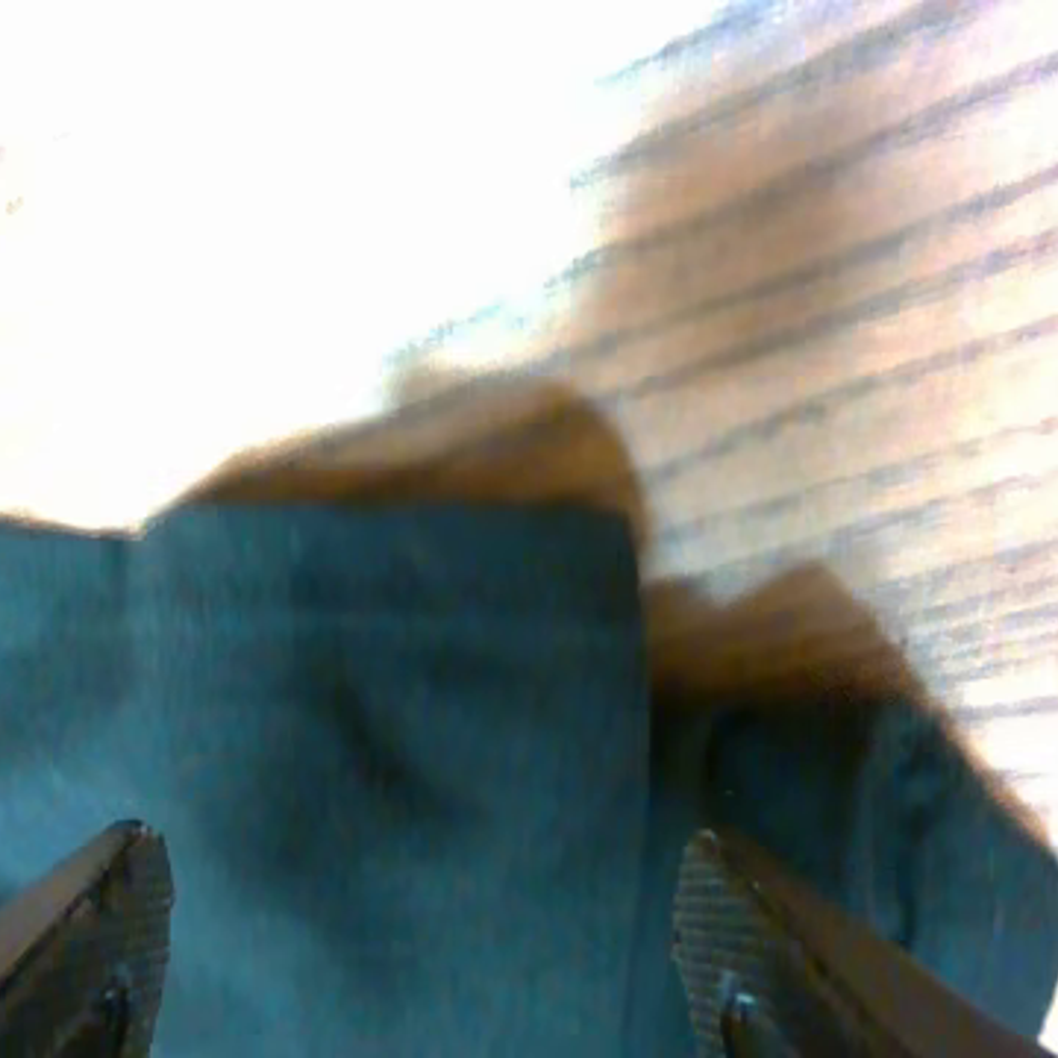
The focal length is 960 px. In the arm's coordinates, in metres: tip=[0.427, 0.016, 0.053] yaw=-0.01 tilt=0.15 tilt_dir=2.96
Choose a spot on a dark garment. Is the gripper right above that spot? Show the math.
Dark garment: at (327, 689)
Spot straight below the gripper: (472, 634)
Gap right in the image ≈ -0.021 m
Gap up in the image ≈ -0.008 m
Image right, in the arm's axes = (cos(yaw), sin(yaw)) = (cos(-0.01), sin(-0.01)) = (1.000, -0.010)
Image up, in the arm's axes = (-sin(yaw), cos(yaw)) = (0.010, 1.000)
Move = gap right × image right + gap up × image up = -0.021 × (1.000, -0.010) + (-0.008) × (0.010, 1.000) = (-0.021, -0.008) m
Goal = tip + move = (0.427, 0.016) + (-0.021, -0.008) = (0.406, 0.008) m
Distance to move = √((-0.021)² + (-0.008)²) = 0.022 m
Lined up (within 0.02 m)? 0.022 ≥ 0.02, so no
